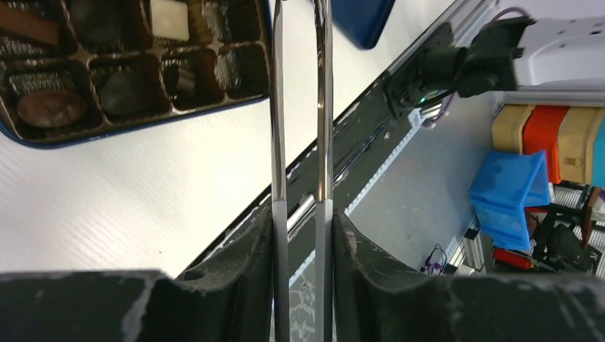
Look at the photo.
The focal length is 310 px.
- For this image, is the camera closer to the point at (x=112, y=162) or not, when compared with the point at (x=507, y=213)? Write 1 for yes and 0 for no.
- 1
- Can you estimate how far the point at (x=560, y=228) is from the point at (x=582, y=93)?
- 129.3 inches
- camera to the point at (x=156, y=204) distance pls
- 10.8 inches
